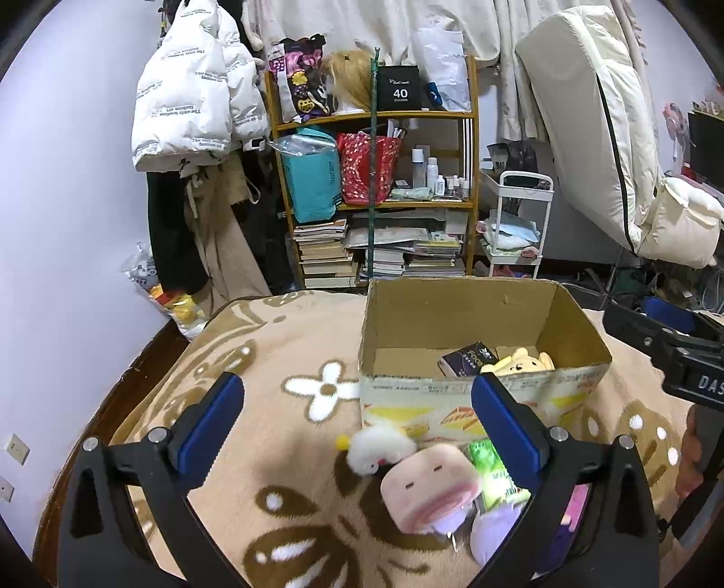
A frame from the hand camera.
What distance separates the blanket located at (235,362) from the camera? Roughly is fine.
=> 0.37 m
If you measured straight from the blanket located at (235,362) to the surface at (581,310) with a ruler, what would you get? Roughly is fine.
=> 0.45 m
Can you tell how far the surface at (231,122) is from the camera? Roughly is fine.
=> 0.62 m
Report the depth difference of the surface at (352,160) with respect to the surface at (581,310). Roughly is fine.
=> 0.62 m
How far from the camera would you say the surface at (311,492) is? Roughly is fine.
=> 0.22 m
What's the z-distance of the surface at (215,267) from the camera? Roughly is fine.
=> 0.97 m
